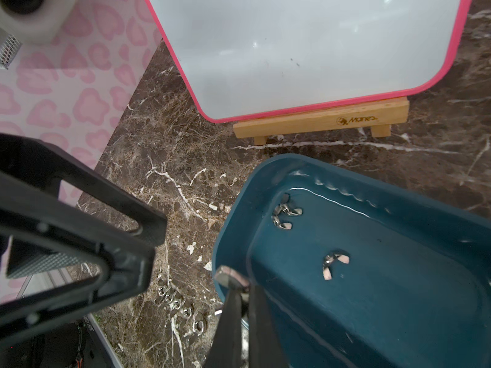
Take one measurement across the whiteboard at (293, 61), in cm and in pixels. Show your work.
True size ≈ 28.3 cm
Edge pixels: (175, 61), (452, 61)
Size in the image = 452 - 175 = 277 px
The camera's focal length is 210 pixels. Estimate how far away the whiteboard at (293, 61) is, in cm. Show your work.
Depth = focal length × true size / size in the image = 210 × 28.3 / 277 = 21.5 cm
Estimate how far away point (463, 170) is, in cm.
20.4
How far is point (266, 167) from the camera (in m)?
0.236
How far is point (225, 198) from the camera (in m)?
0.328
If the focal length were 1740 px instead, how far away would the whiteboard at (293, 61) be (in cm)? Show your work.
Depth = focal length × true size / size in the image = 1740 × 28.3 / 277 = 177.8 cm
